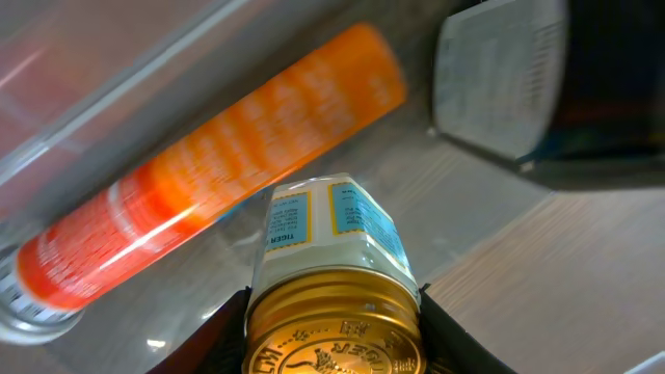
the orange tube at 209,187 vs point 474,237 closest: The orange tube at 209,187.
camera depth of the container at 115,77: 11.4 cm.
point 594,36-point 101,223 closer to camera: Point 594,36.
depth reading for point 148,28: 11.1 cm.
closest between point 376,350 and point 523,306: Point 376,350.
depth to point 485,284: 15.5 cm.
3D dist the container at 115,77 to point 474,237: 15.2 cm.
